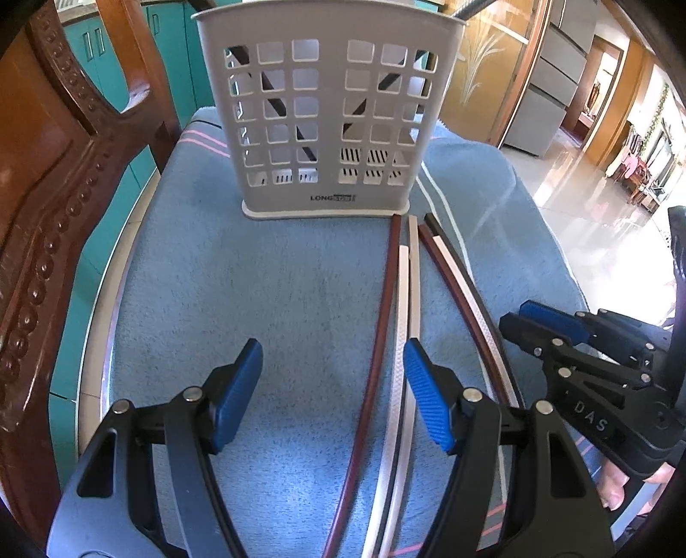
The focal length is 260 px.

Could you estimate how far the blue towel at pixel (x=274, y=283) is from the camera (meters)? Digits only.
0.160

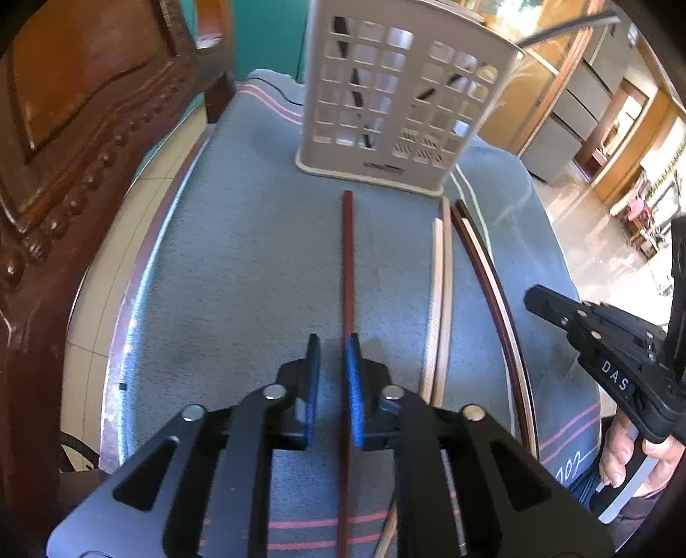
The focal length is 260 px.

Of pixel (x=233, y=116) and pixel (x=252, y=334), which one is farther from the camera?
pixel (x=233, y=116)

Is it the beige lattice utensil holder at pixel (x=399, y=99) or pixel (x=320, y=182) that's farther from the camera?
pixel (x=320, y=182)

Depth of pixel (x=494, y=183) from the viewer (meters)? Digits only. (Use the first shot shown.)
0.216

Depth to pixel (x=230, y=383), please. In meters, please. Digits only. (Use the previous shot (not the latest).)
0.080

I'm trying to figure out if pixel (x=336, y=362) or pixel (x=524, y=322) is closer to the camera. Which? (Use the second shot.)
pixel (x=336, y=362)

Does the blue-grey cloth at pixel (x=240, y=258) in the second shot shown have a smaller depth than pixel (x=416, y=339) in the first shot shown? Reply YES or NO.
NO

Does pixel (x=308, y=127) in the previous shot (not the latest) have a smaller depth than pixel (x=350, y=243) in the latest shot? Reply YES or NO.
YES

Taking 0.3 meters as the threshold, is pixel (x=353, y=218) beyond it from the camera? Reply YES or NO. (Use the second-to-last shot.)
NO

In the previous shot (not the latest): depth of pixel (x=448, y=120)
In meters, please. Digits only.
0.978

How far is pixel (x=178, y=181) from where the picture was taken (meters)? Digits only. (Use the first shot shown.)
0.177

